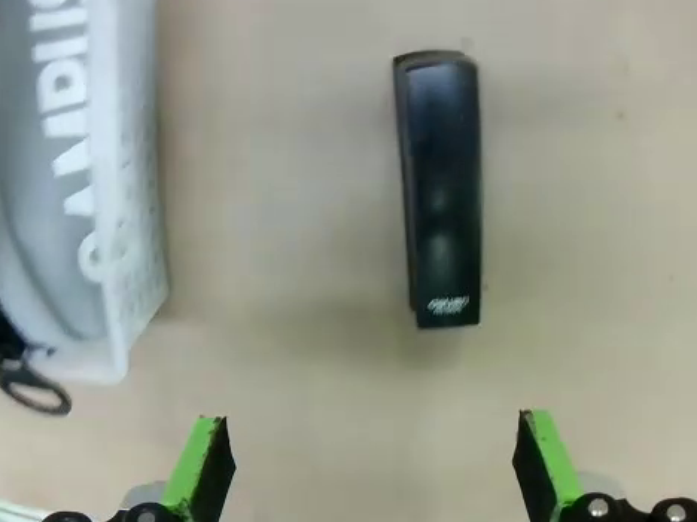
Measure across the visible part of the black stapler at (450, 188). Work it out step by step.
Actual size ≈ 3.1 cm
Edges: (402, 192), (482, 186)
Size in the image = √((482 - 402)² + (192 - 186)²) = 80 px
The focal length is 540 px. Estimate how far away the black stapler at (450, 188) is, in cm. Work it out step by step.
Depth = focal length · actual size / size in the image = 540 · 3.1 / 80 = 20.9 cm
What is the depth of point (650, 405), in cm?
27.1
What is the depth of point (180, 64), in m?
0.238
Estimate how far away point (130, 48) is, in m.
0.212
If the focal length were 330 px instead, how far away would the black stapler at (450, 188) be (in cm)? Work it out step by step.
Depth = focal length · actual size / size in the image = 330 · 3.1 / 80 = 12.8 cm
